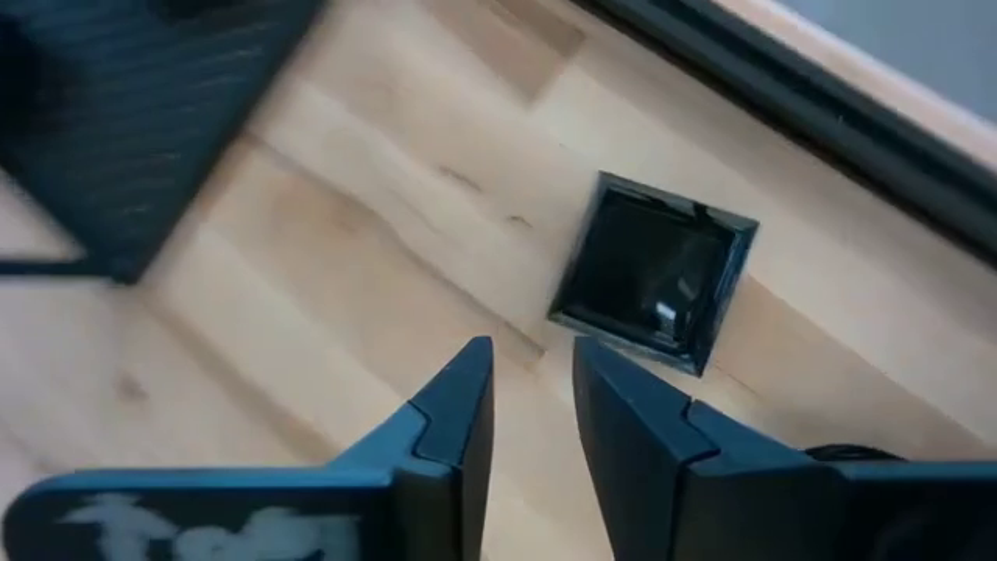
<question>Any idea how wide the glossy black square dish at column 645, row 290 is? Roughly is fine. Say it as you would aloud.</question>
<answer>sixty-three millimetres</answer>
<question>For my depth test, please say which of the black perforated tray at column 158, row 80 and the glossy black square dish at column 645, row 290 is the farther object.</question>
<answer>the black perforated tray</answer>
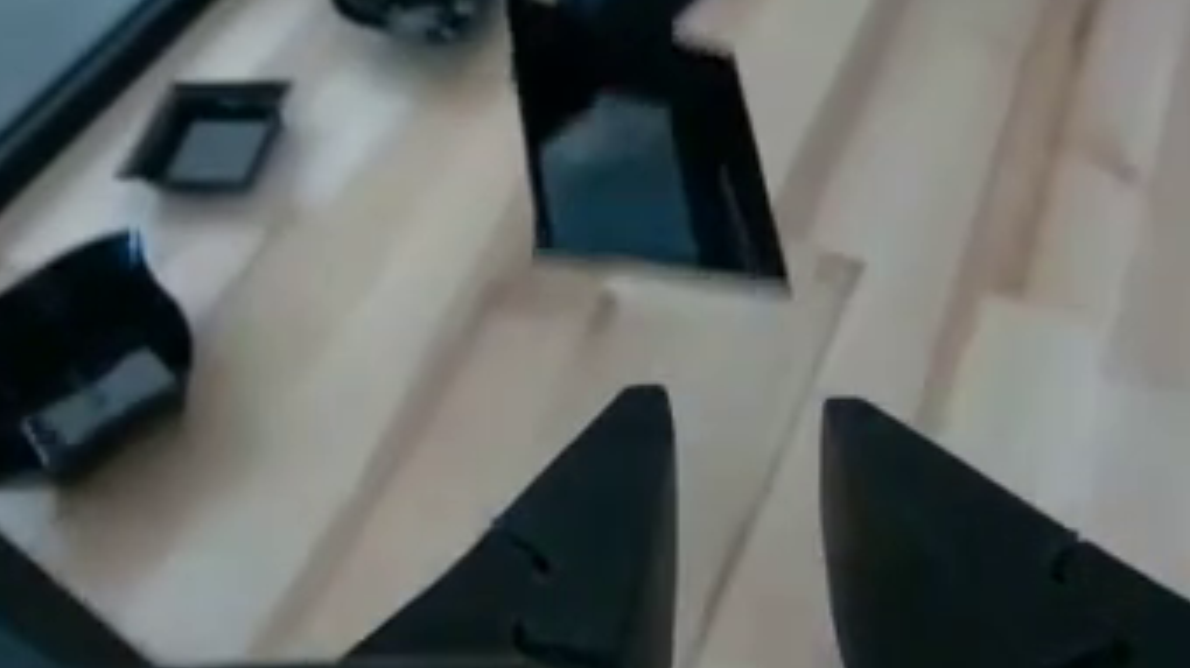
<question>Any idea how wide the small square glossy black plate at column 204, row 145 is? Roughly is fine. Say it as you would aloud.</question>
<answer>fifty-nine millimetres</answer>
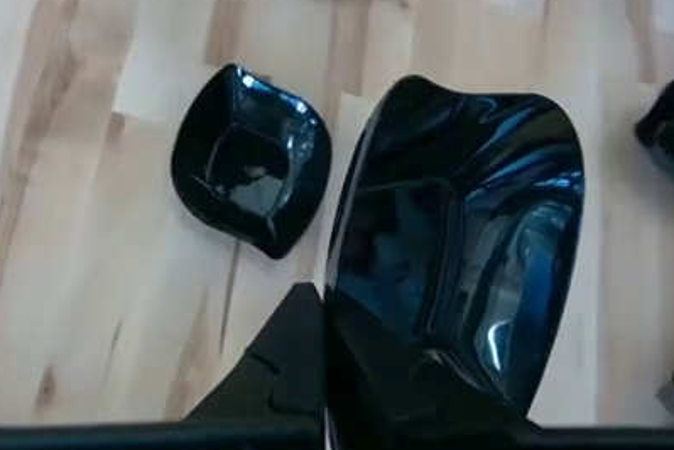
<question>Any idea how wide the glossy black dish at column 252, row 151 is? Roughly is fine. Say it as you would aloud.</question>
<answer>eighty-four millimetres</answer>
